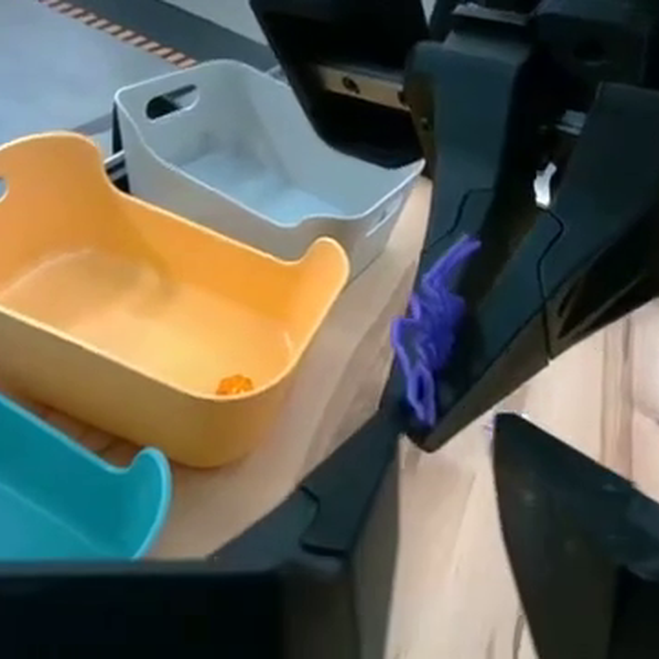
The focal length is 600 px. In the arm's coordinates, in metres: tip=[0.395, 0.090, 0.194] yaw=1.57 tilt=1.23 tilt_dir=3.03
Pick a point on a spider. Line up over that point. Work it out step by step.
Spider: pixel (432, 339)
Spot straight below the gripper: (448, 442)
Offset right in the picture ≈ -0.005 m
Offset up in the picture ≈ 0.017 m
Picture right, in the arm's axes = (cos(yaw), sin(yaw)) = (cos(1.57), sin(1.57)) = (0.001, 1.000)
Picture up, in the arm's axes = (-sin(yaw), cos(yaw)) = (-1.000, 0.001)
Move = offset right × picture right + offset up × picture up = -0.005 × (0.001, 1.000) + 0.017 × (-1.000, 0.001) = (-0.017, -0.005) m
New position = tip + move = (0.395, 0.090) + (-0.017, -0.005) = (0.378, 0.085) m
Length of the move = √((-0.017)² + (-0.005)²) = 0.018 m
Lined up to begin with (within 0.02 m)? 0.018 < 0.02, so yes
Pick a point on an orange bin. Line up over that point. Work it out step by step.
Orange bin: pixel (79, 275)
Spot straight below the gripper: (448, 442)
Offset right in the picture ≈ -0.165 m
Offset up in the picture ≈ 0.238 m
Picture right, in the arm's axes = (cos(yaw), sin(yaw)) = (cos(1.57), sin(1.57)) = (0.001, 1.000)
Picture up, in the arm's axes = (-sin(yaw), cos(yaw)) = (-1.000, 0.001)
Move = offset right × picture right + offset up × picture up = -0.165 × (0.001, 1.000) + 0.238 × (-1.000, 0.001) = (-0.238, -0.165) m
New position = tip + move = (0.395, 0.090) + (-0.238, -0.165) = (0.157, -0.075) m
Length of the move = √((-0.238)² + (-0.165)²) = 0.290 m
Lined up to begin with (within 0.02 m)? 0.290 ≥ 0.02, so no
